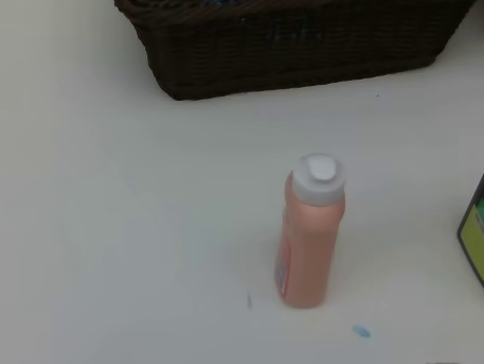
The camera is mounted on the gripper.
width of the pink bottle in scene	3 centimeters
